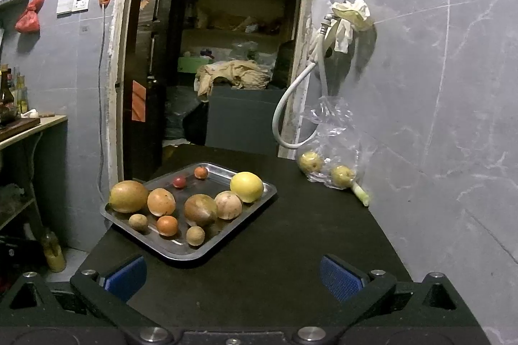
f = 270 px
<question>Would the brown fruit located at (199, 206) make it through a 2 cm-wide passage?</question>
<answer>no</answer>
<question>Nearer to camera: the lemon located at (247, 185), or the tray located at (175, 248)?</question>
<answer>the tray</answer>
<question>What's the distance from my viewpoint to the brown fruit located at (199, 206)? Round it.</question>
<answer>roughly 38 cm</answer>
